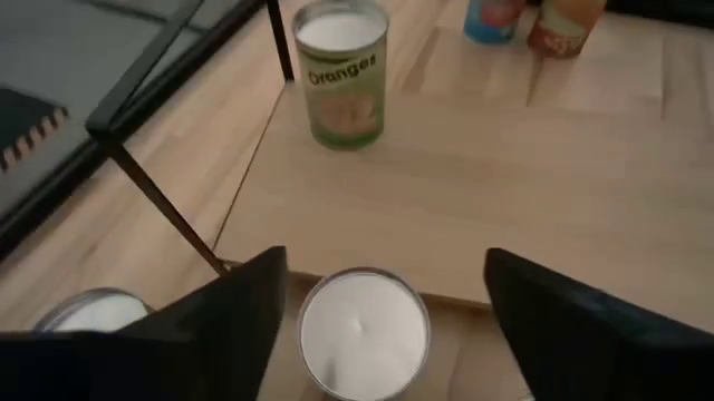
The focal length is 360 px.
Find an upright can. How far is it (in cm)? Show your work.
Location: (363, 330)
Opposite edges: (297, 334), (430, 334)
Size in the image = 430 − 297 = 133 px
Physical size ≈ 6.9 cm
Depth = focal length × physical size / size in the image = 360 × 6.9 / 133 = 18.7 cm
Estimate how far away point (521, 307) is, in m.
0.087
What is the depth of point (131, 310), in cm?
19.6
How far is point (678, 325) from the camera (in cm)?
6.3
